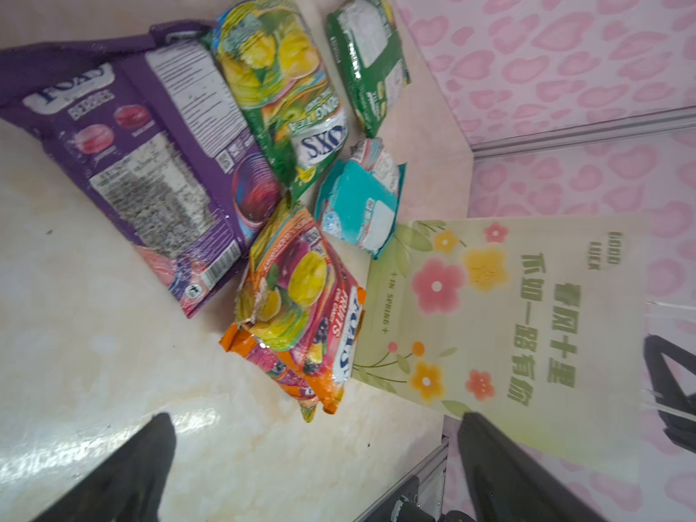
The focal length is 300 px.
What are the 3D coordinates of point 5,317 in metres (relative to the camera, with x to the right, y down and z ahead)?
(-0.177, 0.027, 0.133)

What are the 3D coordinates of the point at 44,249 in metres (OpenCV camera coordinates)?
(-0.167, -0.006, 0.144)

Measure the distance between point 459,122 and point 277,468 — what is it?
30.62 inches

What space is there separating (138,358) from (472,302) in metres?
0.316

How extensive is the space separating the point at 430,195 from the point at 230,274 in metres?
0.471

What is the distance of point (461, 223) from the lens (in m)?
0.369

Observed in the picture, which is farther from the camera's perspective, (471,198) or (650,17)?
(471,198)

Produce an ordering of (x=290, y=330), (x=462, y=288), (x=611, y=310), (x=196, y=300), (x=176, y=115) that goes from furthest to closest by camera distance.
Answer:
(x=462, y=288), (x=611, y=310), (x=290, y=330), (x=196, y=300), (x=176, y=115)

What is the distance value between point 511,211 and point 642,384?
63.3 centimetres

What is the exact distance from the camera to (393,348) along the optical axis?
0.375 m

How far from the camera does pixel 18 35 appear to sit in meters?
0.133

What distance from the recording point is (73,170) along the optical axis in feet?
0.446

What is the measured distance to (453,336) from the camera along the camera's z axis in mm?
339

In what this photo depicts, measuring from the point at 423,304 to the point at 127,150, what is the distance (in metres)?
0.323

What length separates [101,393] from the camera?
17.0 centimetres

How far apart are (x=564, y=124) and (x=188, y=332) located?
2.890 ft

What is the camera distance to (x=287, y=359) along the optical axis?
0.225m

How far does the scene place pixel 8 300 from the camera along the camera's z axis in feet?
0.438

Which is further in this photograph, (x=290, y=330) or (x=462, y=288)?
(x=462, y=288)

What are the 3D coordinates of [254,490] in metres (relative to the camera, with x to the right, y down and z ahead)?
(-0.092, 0.208, 0.277)

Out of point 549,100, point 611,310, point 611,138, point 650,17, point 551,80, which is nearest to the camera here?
point 611,310

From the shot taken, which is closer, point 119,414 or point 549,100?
point 119,414

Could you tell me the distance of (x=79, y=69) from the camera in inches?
5.28
